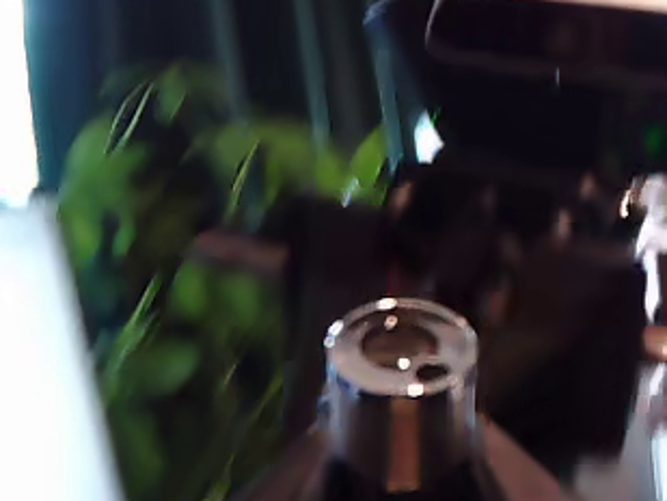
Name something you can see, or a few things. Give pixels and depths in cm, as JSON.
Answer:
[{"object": "pointer", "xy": [400, 417], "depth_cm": 10.5}]

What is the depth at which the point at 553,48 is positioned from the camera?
0.273 m

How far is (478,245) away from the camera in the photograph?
0.822ft

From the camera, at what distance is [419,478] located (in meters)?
0.108

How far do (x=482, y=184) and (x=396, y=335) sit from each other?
0.542 ft

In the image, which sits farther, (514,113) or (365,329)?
(514,113)

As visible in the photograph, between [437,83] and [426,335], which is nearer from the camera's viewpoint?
[426,335]

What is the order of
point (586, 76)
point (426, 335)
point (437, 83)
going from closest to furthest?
point (426, 335), point (586, 76), point (437, 83)

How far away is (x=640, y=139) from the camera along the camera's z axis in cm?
32.3

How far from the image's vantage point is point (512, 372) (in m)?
0.223

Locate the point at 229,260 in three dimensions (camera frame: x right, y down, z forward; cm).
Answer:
(-3.0, 0.3, 28.4)

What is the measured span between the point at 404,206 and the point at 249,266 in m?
0.051

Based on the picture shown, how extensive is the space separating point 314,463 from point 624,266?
0.455 ft

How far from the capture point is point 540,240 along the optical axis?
0.818 feet

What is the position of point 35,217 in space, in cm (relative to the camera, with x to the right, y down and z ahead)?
(-18.6, -2.1, 62.2)

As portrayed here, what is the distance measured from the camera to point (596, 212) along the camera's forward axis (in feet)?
0.928

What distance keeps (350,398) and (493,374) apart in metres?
0.120

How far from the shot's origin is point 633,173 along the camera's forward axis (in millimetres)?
326
